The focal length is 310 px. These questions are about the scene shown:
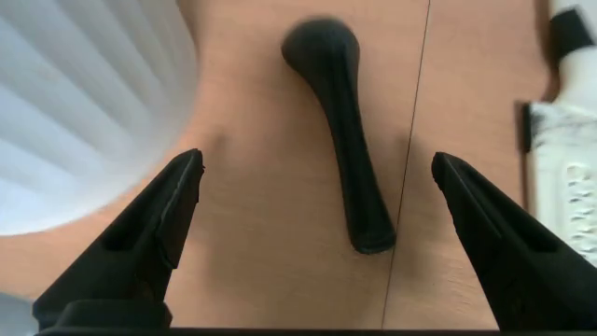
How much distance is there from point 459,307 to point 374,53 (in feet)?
0.495

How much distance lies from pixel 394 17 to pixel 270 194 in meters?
0.149

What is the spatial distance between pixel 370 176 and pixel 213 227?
86 millimetres

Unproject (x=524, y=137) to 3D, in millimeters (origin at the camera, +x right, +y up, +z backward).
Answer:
(128, 16, -173)

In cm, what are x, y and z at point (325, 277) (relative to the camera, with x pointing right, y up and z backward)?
(1.3, -5.5, -15.2)

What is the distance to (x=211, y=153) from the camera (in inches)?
6.86

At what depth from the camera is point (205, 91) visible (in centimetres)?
18.8

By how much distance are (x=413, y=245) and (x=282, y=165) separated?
81 millimetres

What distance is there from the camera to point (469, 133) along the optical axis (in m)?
0.174

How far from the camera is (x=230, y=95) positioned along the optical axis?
0.183 meters

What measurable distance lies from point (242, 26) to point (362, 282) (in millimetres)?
171

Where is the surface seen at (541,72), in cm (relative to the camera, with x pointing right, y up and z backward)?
(15.0, 5.8, -19.0)

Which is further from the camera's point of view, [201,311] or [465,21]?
[465,21]

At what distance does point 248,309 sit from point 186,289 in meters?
0.033

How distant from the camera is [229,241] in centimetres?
15.8

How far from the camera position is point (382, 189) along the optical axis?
0.165 meters

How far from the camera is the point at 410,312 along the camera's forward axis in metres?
0.146

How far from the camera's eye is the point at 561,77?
0.187 meters

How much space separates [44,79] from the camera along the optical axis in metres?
0.103
